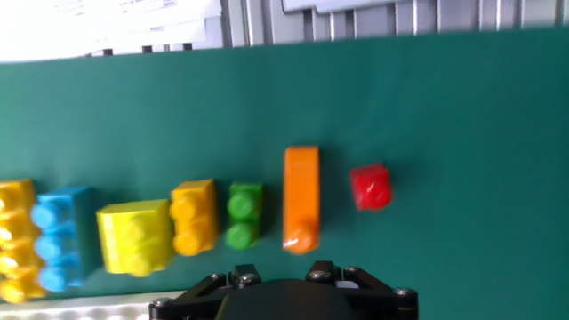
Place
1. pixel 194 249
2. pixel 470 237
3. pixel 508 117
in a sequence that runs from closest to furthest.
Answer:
pixel 194 249, pixel 508 117, pixel 470 237

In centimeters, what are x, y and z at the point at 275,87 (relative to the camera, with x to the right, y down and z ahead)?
(-1.3, -7.8, 39.9)

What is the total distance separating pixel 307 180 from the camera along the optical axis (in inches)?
15.13

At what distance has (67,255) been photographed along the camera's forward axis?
0.394 m

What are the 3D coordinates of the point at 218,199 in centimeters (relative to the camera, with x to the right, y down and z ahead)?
(-7.4, 3.6, 42.5)

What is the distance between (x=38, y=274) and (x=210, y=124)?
0.242 meters

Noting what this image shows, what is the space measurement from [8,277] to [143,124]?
23.3 cm

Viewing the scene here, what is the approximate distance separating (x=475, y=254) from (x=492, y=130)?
13.4 cm

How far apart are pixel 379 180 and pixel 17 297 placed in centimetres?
38.1

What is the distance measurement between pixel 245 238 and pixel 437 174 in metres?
0.207

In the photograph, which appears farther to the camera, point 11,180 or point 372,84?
point 11,180

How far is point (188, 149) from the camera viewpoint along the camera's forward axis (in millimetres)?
414

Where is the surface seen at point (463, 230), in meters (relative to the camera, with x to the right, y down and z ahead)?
(0.186, 0.069, 0.428)

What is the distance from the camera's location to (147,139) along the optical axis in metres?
0.413

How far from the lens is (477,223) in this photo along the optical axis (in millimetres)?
426

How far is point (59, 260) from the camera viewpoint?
390 mm

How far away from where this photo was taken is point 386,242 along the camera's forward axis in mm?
431

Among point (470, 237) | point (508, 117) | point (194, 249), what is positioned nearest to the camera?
point (194, 249)

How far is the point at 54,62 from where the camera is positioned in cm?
39.9

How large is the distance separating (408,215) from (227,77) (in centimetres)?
23.6

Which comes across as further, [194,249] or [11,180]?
[11,180]

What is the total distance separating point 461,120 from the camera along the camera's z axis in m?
0.403
